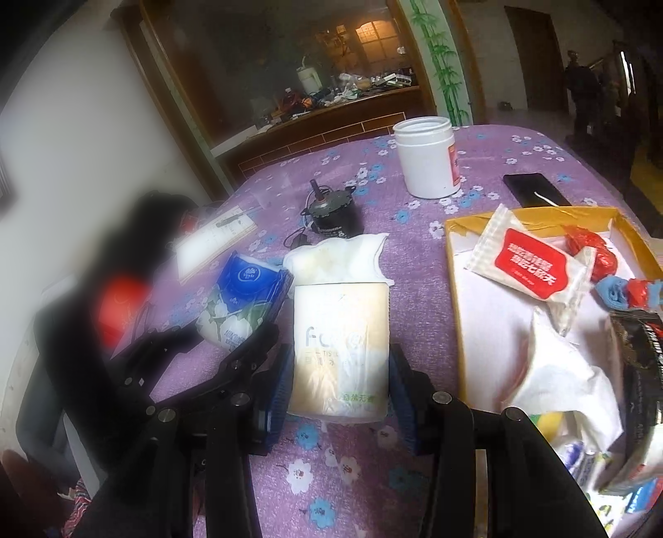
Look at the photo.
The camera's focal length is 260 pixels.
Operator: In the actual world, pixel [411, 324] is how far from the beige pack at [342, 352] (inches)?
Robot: 4.7
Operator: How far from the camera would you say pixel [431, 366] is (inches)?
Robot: 7.1
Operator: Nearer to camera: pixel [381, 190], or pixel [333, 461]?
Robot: pixel [333, 461]
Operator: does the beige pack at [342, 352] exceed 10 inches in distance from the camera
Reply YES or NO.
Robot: NO
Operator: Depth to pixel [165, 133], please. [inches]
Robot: 51.0
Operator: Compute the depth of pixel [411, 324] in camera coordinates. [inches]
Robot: 8.5
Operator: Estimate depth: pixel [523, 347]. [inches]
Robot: 6.1
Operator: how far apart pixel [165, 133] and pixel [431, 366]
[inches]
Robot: 82.6
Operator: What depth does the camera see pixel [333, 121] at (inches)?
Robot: 40.3
